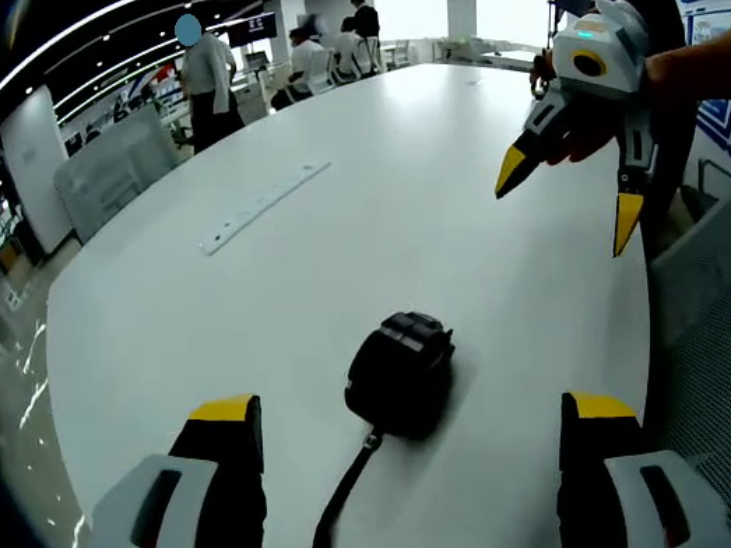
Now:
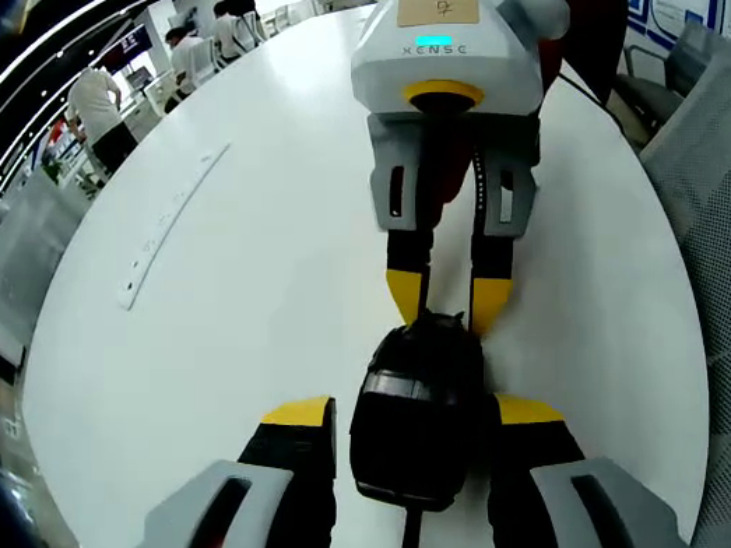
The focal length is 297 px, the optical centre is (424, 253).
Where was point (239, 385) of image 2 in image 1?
[289, 327]
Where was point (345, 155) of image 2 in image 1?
[422, 203]
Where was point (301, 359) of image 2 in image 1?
[342, 325]
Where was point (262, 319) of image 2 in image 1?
[324, 292]
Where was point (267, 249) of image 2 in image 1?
[344, 249]
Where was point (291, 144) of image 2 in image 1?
[383, 180]
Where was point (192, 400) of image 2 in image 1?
[245, 326]
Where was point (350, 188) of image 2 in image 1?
[417, 227]
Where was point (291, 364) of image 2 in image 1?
[334, 325]
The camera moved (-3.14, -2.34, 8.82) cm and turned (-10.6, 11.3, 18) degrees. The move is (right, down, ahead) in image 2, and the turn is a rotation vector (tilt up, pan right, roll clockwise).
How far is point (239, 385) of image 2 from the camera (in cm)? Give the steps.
Same point in image 1: (289, 327)
Lens distortion: too large to triangulate
Depth ≈ 17.5 cm
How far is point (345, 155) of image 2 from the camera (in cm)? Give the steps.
Same point in image 1: (422, 203)
Lens distortion: small
Without the rotation = (422, 203) rotated by (10.6, -11.3, -18) degrees = (336, 156)
Disparity in x = 336 - 345 = -9 px, too small to triangulate
Depth ≈ 31.2 cm
